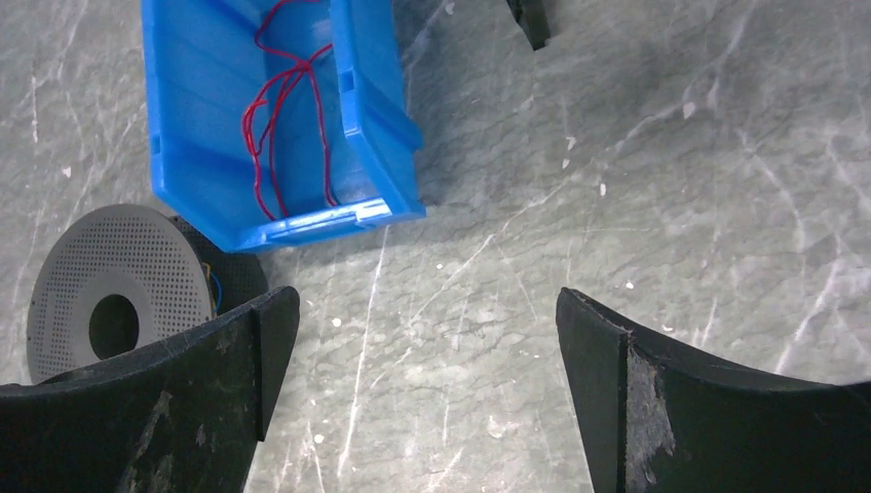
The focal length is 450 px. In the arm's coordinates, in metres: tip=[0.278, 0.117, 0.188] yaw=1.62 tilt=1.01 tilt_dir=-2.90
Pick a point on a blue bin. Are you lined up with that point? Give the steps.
Blue bin: pixel (210, 69)
Going straight down, the gripper lands at: (513, 296)
Error right in the image ~ -0.222 m
Error up in the image ~ 0.176 m
Image right, in the arm's axes = (cos(yaw), sin(yaw)) = (cos(1.62), sin(1.62)) = (-0.049, 0.999)
Image up, in the arm's axes = (-sin(yaw), cos(yaw)) = (-0.999, -0.049)
Move = error right * image right + error up * image up = -0.222 * (-0.049, 0.999) + 0.176 * (-0.999, -0.049) = (-0.165, -0.230) m
Target = tip + move = (0.278, 0.117) + (-0.165, -0.230) = (0.113, -0.113) m
Length of the move = sqrt((-0.165)**2 + (-0.230)**2) = 0.283 m
Lined up (within 0.02 m)? 0.283 >= 0.02, so no
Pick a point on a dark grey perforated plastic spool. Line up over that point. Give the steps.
Dark grey perforated plastic spool: pixel (122, 254)
Going straight down, the gripper lands at: (513, 296)
Error right in the image ~ -0.295 m
Error up in the image ~ 0.034 m
Image right, in the arm's axes = (cos(yaw), sin(yaw)) = (cos(1.62), sin(1.62)) = (-0.049, 0.999)
Image up, in the arm's axes = (-sin(yaw), cos(yaw)) = (-0.999, -0.049)
Move = error right * image right + error up * image up = -0.295 * (-0.049, 0.999) + 0.034 * (-0.999, -0.049) = (-0.020, -0.296) m
Target = tip + move = (0.278, 0.117) + (-0.020, -0.296) = (0.258, -0.179) m
Length of the move = sqrt((-0.020)**2 + (-0.296)**2) = 0.297 m
Lined up before moving (within 0.02 m)? 0.297 >= 0.02, so no
